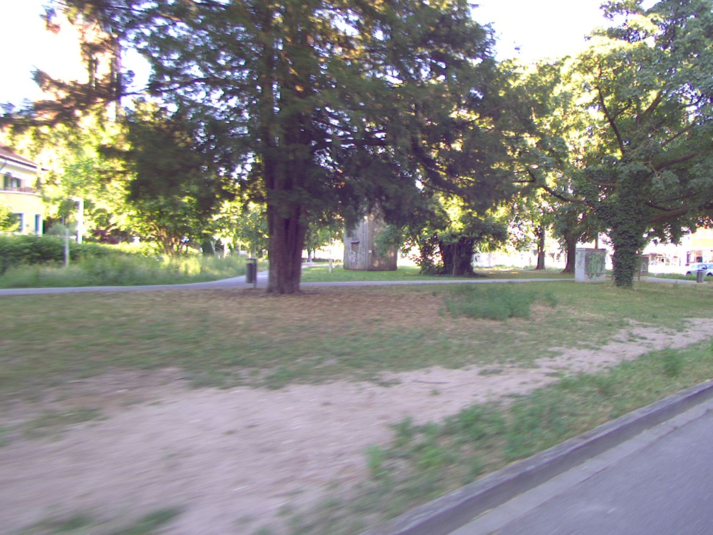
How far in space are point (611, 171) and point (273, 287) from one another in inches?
715

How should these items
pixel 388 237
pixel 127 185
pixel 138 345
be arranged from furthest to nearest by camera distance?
pixel 388 237, pixel 127 185, pixel 138 345

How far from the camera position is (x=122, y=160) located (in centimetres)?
1036

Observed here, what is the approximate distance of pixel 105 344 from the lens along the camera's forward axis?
6.72 metres

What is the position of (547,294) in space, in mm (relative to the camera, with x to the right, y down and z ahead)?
(5371, 723, 13984)

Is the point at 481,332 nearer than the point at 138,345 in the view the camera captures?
No

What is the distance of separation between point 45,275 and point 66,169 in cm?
851

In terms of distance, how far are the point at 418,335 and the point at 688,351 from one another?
4.00 metres

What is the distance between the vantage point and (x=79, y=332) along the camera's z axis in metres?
7.30

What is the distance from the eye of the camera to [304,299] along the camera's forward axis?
38.5 feet

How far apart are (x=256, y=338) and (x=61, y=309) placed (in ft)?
14.9

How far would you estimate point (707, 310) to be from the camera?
13.2 m

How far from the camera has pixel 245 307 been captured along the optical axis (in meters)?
10.0

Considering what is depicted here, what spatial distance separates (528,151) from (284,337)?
351 inches

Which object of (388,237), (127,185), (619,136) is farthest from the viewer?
(388,237)

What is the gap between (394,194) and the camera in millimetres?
9818

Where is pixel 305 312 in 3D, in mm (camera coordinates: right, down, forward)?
(-927, 809, 9498)

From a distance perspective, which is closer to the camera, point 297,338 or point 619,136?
point 297,338

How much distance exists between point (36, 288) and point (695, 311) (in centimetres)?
1797

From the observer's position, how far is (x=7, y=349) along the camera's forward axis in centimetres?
619

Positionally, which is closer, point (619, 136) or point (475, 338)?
point (475, 338)

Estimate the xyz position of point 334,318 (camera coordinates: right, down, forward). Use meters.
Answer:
(-0.38, 0.87, 9.19)

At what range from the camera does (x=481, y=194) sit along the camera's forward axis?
11933 millimetres
